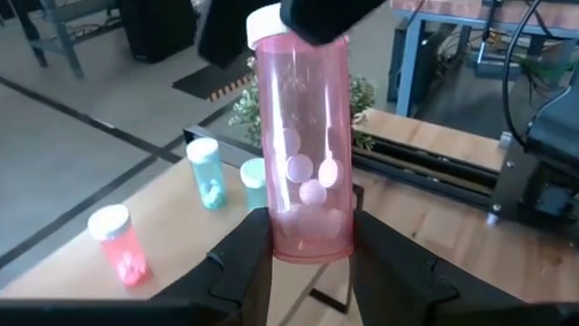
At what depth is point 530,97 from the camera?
204.8 cm

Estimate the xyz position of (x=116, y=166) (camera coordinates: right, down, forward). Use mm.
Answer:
(-946, 19, 2015)

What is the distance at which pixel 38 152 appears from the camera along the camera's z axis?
215.0 centimetres

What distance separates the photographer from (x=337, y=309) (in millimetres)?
411

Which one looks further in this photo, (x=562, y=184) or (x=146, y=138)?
(x=146, y=138)

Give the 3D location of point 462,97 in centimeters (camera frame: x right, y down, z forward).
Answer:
(101.1, -38.5, 220.1)

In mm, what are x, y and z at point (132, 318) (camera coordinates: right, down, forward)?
(-15, 14, 34)

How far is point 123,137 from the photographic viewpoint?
224.9 centimetres

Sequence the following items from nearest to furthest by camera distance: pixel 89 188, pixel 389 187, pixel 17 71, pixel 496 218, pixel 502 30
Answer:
1. pixel 496 218
2. pixel 389 187
3. pixel 502 30
4. pixel 89 188
5. pixel 17 71

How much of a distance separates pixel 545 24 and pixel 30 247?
212.2cm

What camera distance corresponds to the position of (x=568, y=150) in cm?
40.8

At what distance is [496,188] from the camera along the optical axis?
1.679 ft

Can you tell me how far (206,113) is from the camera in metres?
2.44

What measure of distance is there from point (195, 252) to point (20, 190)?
81.39 inches

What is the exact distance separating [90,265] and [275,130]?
266 mm

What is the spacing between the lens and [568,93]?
39.8 cm

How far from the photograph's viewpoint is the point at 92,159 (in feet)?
6.81

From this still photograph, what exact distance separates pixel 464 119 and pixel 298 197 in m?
2.17

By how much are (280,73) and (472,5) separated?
1.44 m

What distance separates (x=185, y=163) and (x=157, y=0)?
3.04 m

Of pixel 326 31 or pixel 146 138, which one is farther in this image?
pixel 146 138

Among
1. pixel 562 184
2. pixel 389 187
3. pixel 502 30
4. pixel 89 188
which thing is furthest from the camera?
pixel 89 188

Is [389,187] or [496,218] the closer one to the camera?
[496,218]
